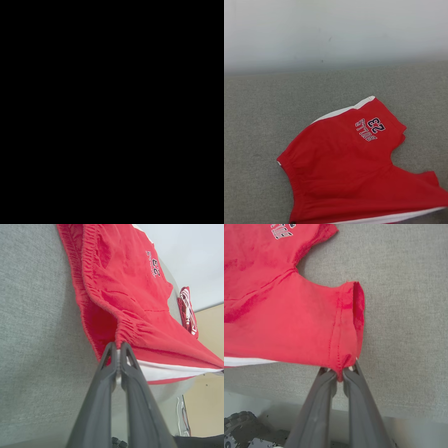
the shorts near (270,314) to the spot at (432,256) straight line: 22.7 cm
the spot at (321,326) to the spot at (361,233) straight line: 15.8 cm
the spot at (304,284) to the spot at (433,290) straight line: 16.5 cm
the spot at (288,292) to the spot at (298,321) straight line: 5.5 cm
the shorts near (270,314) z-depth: 22.0 cm
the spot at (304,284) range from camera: 21.4 cm
